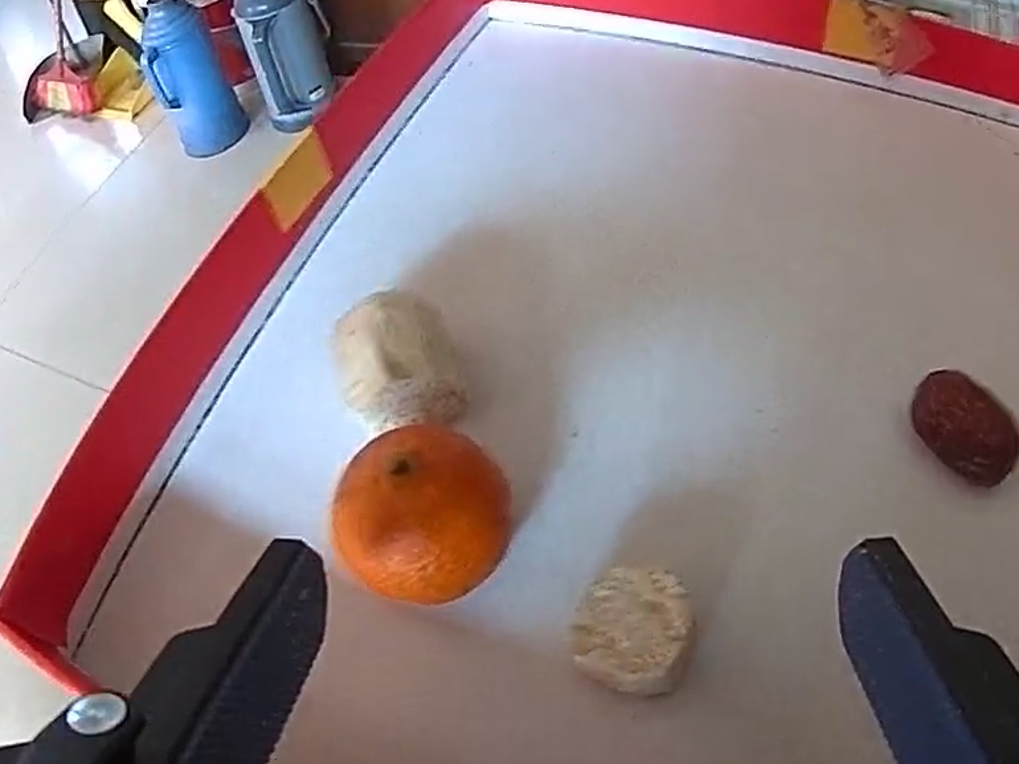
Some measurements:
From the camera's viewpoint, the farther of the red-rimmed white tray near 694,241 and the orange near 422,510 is the red-rimmed white tray.
